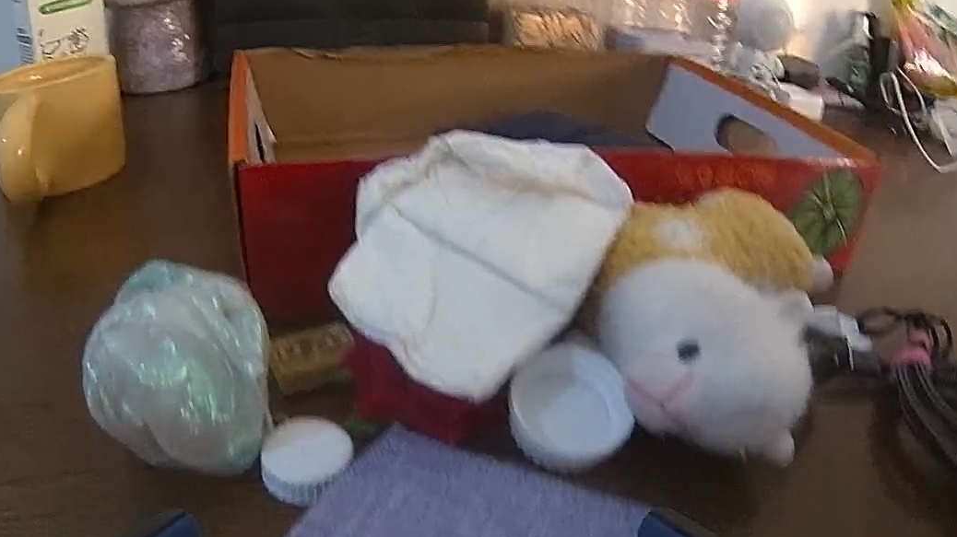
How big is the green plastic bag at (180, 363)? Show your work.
Physical size ≈ 6.3 cm
Edge pixels: (165, 467), (195, 267)
Apparent size = √((195 − 165)² + (467 − 267)²) = 202 px
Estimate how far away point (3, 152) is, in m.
0.33
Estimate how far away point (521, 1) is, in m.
0.60
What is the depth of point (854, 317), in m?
0.31
